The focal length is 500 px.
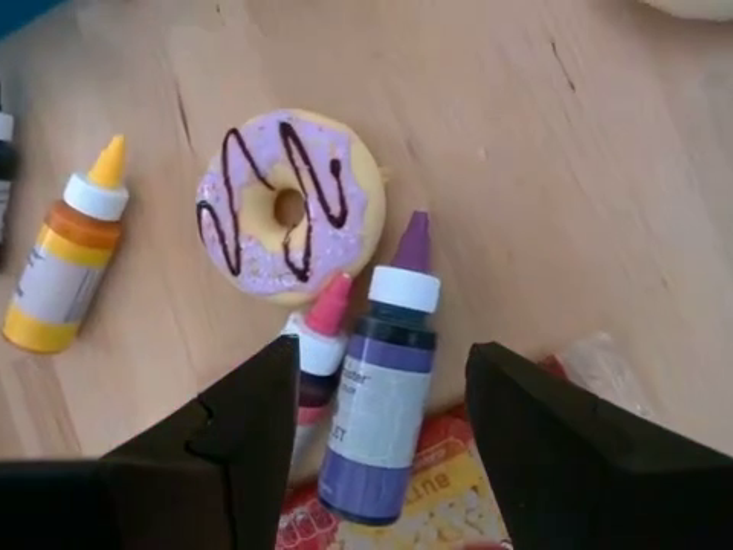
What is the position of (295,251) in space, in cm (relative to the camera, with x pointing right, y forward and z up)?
(-2.9, 20.0, 1.0)

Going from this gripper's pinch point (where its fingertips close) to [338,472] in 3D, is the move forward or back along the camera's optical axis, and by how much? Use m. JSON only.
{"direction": "forward", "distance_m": 0.077}

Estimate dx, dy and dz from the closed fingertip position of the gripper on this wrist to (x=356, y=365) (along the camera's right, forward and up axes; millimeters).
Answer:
(-8, 79, -16)

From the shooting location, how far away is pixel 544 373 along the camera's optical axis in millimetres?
87

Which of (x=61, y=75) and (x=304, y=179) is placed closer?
(x=304, y=179)

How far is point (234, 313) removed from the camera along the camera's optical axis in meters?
0.242

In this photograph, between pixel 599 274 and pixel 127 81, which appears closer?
pixel 599 274

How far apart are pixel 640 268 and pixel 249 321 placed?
0.169m

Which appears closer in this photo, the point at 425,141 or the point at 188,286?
the point at 425,141

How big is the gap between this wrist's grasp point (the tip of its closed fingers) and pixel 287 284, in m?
0.101

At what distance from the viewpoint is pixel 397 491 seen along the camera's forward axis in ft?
0.615

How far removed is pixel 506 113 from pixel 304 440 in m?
0.160

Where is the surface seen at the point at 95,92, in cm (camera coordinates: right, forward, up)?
(-14.6, 25.7, 9.8)

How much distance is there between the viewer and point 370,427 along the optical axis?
0.185m

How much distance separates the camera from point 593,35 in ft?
0.621

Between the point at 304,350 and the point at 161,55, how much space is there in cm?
16.8

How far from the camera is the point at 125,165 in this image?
255 millimetres

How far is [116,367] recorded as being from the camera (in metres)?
0.267

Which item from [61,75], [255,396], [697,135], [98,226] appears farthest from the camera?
[61,75]

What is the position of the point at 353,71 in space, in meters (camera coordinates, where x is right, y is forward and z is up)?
(-0.006, 0.216, 0.089)

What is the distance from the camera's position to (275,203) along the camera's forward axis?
215mm

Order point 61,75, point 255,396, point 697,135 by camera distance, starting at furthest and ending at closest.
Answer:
point 61,75
point 697,135
point 255,396

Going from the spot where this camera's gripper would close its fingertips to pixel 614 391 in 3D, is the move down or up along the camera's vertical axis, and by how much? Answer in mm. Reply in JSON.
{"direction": "down", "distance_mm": 27}

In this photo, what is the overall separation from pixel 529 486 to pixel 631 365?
0.138 metres

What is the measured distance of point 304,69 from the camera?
22.2 centimetres

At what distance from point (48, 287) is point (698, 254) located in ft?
0.928

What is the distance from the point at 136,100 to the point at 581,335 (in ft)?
0.782
